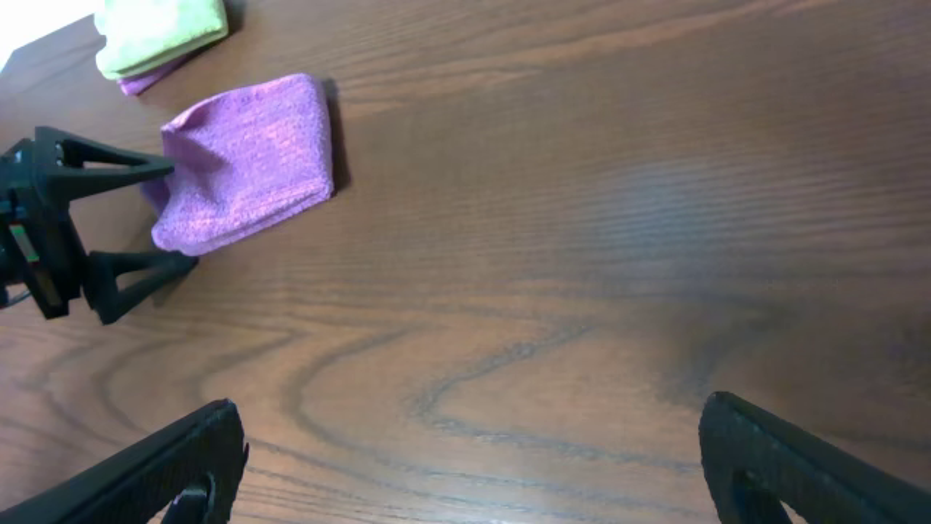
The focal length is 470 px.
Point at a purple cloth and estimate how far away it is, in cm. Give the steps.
Pixel: (248, 143)
Edges: (146, 195), (330, 134)
Apparent span = sqrt((330 - 146)^2 + (195 - 134)^2) = 194 px
Real span ≈ 15.5 cm
Depth = focal length * real span / apparent span = 470 * 15.5 / 194 = 37.6 cm
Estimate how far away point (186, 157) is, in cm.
37.4
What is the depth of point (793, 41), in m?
0.260
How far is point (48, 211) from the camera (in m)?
0.290
